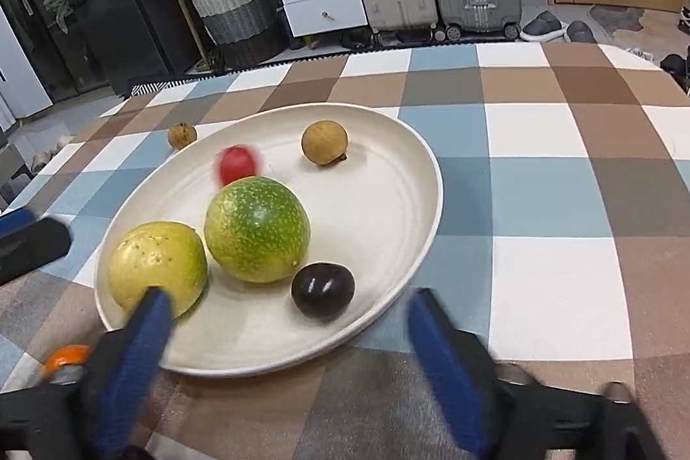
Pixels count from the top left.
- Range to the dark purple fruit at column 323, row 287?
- 0.154 m
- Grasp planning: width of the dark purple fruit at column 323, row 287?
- 0.025 m
